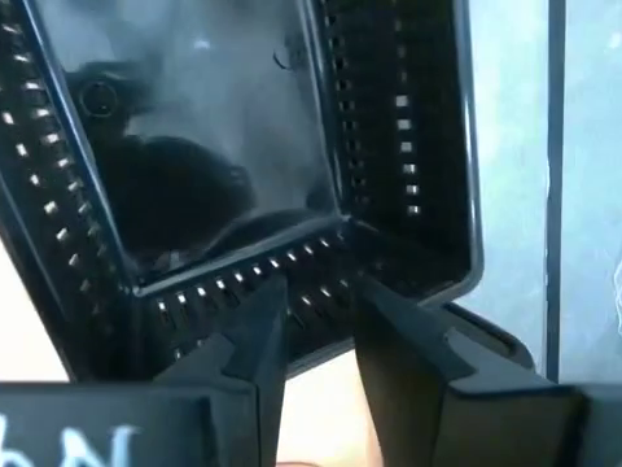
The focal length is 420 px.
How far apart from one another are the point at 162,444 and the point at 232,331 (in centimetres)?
4.0

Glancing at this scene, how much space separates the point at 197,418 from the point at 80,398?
10mm

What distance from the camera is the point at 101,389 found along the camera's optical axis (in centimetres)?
3.5

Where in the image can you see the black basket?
[230, 173]

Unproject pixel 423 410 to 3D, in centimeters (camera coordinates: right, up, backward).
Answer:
(1.7, -2.7, -6.5)

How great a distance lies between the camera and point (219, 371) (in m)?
0.06

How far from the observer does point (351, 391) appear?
8.48 inches

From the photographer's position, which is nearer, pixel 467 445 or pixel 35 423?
pixel 35 423

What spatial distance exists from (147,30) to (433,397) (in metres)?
0.14

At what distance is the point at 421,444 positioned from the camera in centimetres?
6.6

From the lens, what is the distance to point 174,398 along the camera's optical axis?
0.03 m

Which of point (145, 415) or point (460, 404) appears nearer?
point (145, 415)

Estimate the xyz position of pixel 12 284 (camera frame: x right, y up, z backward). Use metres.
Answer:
(-0.096, -0.016, -0.126)

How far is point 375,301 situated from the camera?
0.300ft

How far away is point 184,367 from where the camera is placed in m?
0.06

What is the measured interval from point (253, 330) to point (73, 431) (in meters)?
0.04

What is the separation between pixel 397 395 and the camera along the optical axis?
75mm
